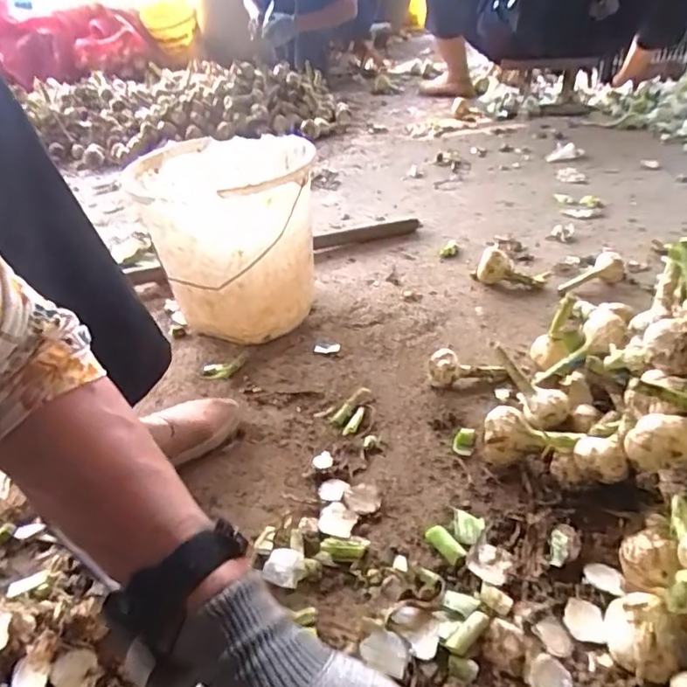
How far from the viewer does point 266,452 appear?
26.50 inches

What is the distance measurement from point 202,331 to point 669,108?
1.402m

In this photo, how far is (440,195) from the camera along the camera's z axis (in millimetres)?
1303

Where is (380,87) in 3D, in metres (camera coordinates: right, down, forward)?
(0.142, -0.974, 2.098)

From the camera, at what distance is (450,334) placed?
840mm

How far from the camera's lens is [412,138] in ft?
5.218

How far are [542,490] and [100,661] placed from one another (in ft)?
1.465

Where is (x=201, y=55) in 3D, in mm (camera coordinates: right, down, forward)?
(-599, -1214, 2321)

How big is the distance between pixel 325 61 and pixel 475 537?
7.335ft

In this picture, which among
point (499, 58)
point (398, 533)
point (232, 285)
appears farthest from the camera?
point (499, 58)

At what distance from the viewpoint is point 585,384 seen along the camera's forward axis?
2.158 feet

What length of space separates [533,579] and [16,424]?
44.2 centimetres

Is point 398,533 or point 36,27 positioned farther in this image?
point 36,27

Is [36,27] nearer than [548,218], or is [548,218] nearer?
[548,218]

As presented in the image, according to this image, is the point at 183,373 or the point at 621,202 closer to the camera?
the point at 183,373

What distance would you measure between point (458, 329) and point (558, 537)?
0.394m

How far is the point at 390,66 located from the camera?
2296 mm

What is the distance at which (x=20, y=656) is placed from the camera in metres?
0.472

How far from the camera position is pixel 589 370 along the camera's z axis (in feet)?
2.084

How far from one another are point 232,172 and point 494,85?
5.010ft

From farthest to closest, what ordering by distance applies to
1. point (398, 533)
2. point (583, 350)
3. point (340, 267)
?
point (340, 267)
point (583, 350)
point (398, 533)

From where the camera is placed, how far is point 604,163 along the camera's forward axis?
1.341 m

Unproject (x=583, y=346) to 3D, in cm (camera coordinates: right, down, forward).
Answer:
(28.5, 0.4, 65.3)
